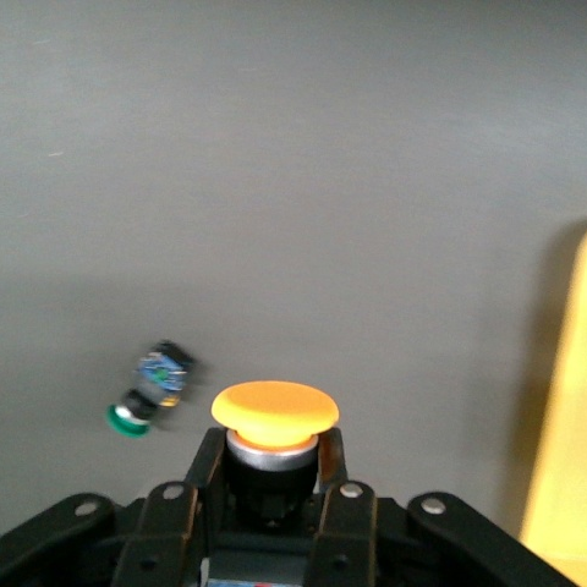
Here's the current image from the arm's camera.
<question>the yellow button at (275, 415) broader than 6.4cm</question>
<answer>no</answer>
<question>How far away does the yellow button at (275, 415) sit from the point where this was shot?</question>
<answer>5.5in</answer>
